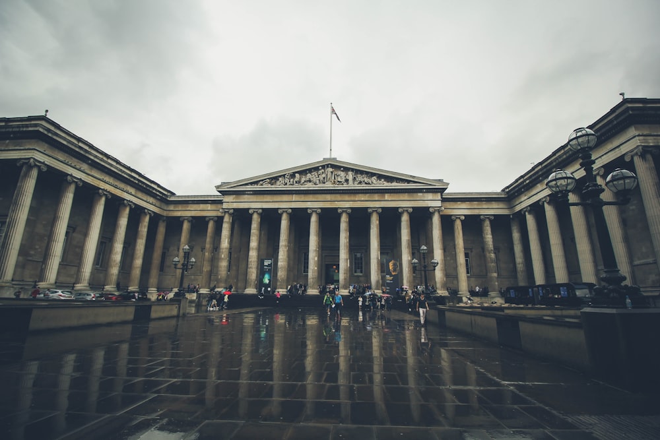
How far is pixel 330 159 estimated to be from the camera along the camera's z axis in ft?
106

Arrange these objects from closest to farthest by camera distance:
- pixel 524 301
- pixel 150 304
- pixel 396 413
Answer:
pixel 396 413
pixel 150 304
pixel 524 301

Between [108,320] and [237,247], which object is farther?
[237,247]

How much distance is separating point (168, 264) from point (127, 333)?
102 feet

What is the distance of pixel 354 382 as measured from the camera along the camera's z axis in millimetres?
4863

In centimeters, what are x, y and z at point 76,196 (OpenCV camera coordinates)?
(-2441, -229, 2872)

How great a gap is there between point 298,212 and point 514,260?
1017 inches

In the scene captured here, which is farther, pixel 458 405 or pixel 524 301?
pixel 524 301

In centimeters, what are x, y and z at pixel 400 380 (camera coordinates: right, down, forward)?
(119, 269, 501)

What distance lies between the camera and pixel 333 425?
323 centimetres

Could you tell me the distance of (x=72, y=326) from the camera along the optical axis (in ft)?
33.1

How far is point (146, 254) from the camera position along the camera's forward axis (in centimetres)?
3784

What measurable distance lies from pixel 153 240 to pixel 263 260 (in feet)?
58.0

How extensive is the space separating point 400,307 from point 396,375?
71.3 ft

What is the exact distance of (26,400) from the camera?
3797 mm

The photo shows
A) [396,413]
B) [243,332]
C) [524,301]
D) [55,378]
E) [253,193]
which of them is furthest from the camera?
[253,193]

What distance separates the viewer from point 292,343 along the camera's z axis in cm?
859

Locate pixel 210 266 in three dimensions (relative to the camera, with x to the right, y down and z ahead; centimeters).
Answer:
(-1334, 514, 3325)

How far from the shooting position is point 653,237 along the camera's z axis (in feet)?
58.3

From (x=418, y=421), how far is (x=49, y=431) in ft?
12.5

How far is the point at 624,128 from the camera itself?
19.5 m

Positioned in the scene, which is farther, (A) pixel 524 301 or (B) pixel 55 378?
(A) pixel 524 301

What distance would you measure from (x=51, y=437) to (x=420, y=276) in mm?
34296
